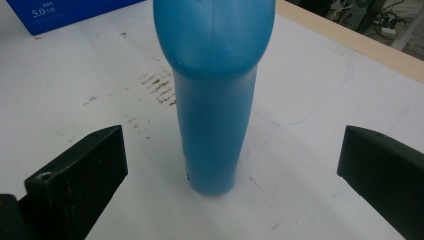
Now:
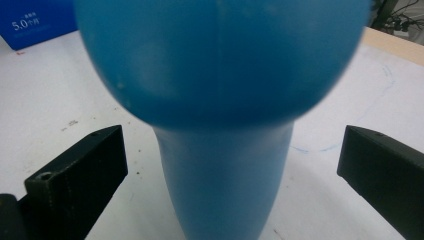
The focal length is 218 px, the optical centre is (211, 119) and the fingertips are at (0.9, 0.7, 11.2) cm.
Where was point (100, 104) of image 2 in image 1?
[115, 84]
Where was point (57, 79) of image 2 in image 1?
[75, 62]
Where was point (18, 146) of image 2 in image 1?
[49, 116]
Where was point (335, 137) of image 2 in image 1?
[301, 114]
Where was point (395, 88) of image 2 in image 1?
[354, 79]
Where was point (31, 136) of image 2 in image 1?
[59, 108]
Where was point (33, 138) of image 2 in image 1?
[61, 110]
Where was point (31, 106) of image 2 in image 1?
[55, 84]
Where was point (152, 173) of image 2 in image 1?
[159, 138]
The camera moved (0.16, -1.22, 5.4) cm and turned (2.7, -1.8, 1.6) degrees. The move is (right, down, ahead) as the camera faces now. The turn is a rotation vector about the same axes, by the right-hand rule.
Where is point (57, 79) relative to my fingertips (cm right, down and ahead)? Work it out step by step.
Match in image 1: (75, 62)
Lens distortion: small
With the camera's turn undone = (75, 62) rotated by (-2.7, 1.8, -1.6) degrees = (84, 77)
Parallax in x = 84 − 57 = 27 px
Pixels from centre = 84 − 211 = -127 px
Depth = (focal length × move right − pixels from centre × move ahead) ÷ parallax = (218 × 0.16 − (-127) × 5.4) ÷ 27 = (34.88 − (-685.8)) ÷ 27 = 720.68 ÷ 27 = 26.7 cm
Right of the camera ≈ -19.1 cm
Down from the camera ≈ -5.0 cm
From the fingertips = (right, down, depth) − fingertips = (-19.1, -5.0, 26.7) − (0.9, 0.7, 11.2) = (-20.0, -5.7, 15.5) cm
Between the fingers? no
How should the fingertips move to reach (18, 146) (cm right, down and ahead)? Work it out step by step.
Match in image 1: (49, 116)
Lens distortion: small
With the camera's turn undone = (49, 116) rotated by (-2.7, 1.8, -1.6) degrees = (59, 131)
Parallax in x = 59 − 18 = 41 px
Pixels from centre = 59 − 211 = -152 px
Depth = (focal length × move right − pixels from centre × move ahead) ÷ parallax = (218 × 0.16 − (-152) × 5.4) ÷ 41 = (34.88 − (-820.8)) ÷ 41 = 855.68 ÷ 41 = 20.9 cm
Right of the camera ≈ -18.7 cm
Down from the camera ≈ 2.6 cm
From the fingertips = (right, down, depth) − fingertips = (-18.7, 2.6, 20.9) − (0.9, 0.7, 11.2) = (-19.6, 1.9, 9.7) cm
Between the fingers? no
